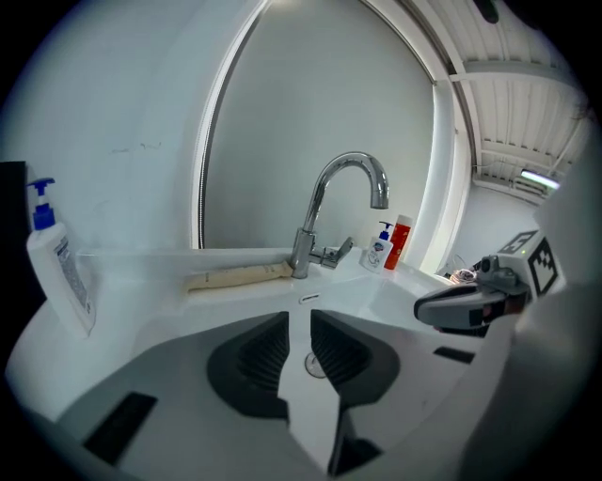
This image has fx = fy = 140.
Prompt: What's the depth of the surface at (193, 155) in this frame?
A) 12.1 centimeters
B) 48.7 centimeters
C) 6.0 centimeters
D) 24.3 centimeters
Response: D)

Prompt: Which is the closer of the two, the surface at (378, 303) or the surface at (348, 342)?
A) the surface at (348, 342)
B) the surface at (378, 303)
Response: A)

Prompt: More than 10 centimeters between the camera and the surface at (188, 342)?
A) No
B) Yes
Response: A)

Prompt: farther from camera: the surface at (241, 255) or the surface at (316, 118)?
A) the surface at (241, 255)
B) the surface at (316, 118)
Response: B)

Prompt: How far does the camera sit from the surface at (316, 370)?
A) 23.6 centimeters
B) 11.3 centimeters
C) 49.6 centimeters
Response: A)

Prompt: I want to know how far the surface at (241, 255) is from the surface at (378, 303).
A) 43.3 centimeters
B) 27.3 centimeters
Response: A)

